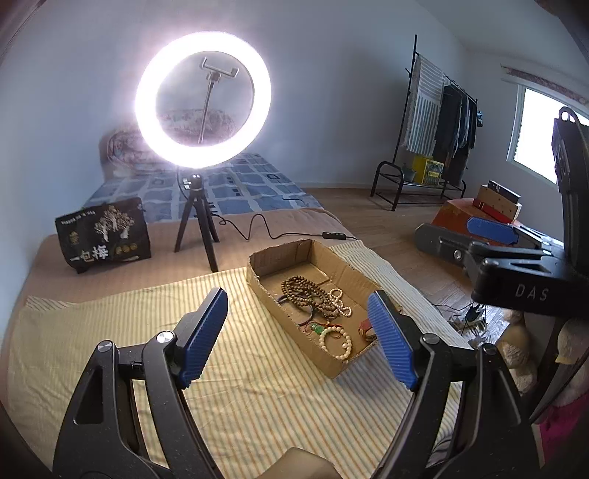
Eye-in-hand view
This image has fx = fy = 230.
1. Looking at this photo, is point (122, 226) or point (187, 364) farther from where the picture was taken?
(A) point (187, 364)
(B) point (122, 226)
(B) point (122, 226)
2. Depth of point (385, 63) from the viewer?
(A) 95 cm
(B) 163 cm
(B) 163 cm
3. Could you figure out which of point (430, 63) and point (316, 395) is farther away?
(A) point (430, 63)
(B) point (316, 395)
(A) point (430, 63)
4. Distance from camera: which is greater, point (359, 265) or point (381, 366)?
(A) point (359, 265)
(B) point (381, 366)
(A) point (359, 265)
